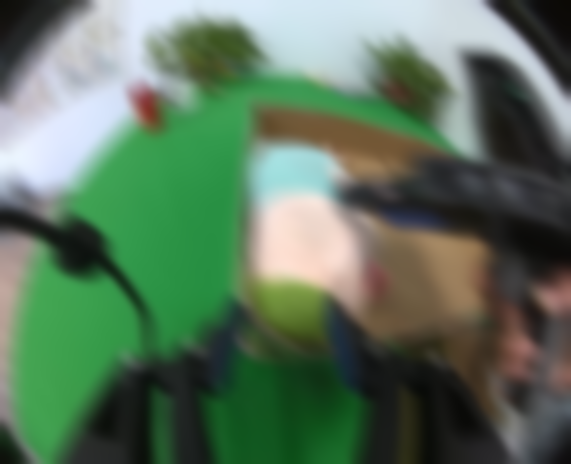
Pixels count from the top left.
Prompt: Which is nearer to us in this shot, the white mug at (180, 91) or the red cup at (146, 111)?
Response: I'd say the red cup.

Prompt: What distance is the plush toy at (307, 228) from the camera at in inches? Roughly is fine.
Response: Roughly 5 inches from the viewpoint.

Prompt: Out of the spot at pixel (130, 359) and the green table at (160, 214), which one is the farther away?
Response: the green table at (160, 214)

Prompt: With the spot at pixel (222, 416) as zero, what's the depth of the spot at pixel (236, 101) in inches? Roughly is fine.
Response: The spot at pixel (236, 101) sits 15 inches further back.

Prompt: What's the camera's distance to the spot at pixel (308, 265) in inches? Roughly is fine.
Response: I'd say 5 inches.

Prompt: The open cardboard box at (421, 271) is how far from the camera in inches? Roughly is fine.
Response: About 9 inches.

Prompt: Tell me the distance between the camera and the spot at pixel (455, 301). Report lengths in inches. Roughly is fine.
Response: Approximately 8 inches.

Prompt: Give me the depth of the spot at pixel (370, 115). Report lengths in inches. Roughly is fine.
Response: The camera is 23 inches from the spot at pixel (370, 115).

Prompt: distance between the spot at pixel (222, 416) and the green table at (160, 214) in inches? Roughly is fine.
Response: I'd say 9 inches.

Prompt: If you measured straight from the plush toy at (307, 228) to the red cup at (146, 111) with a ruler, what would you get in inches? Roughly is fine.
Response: Roughly 19 inches in a straight line.

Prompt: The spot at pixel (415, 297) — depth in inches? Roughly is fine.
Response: I'd say 8 inches.

